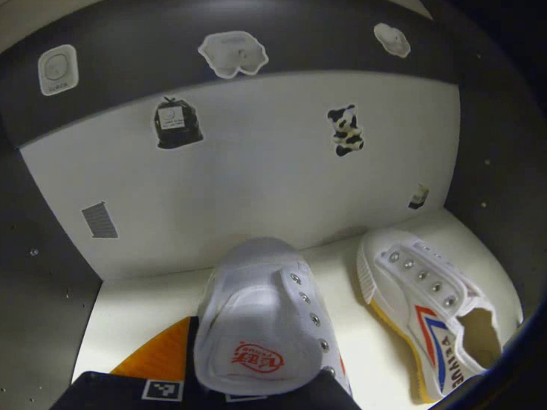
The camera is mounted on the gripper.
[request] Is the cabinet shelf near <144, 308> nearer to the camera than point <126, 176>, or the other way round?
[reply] Of point <126, 176> and the cabinet shelf near <144, 308>, the camera is closer to point <126, 176>.
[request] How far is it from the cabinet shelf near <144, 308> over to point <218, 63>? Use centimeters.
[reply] The distance from the cabinet shelf near <144, 308> to point <218, 63> is 25.9 centimeters.
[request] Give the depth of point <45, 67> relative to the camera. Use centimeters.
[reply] Measured from the camera, point <45, 67> is 8.2 centimeters away.
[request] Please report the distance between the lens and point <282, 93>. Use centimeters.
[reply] Looking through the camera, point <282, 93> is about 16.1 centimeters away.
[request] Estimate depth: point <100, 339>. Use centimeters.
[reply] Point <100, 339> is at a depth of 14.9 centimeters.
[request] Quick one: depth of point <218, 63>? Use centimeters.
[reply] The distance from the camera to point <218, 63> comes out to 13.4 centimeters.
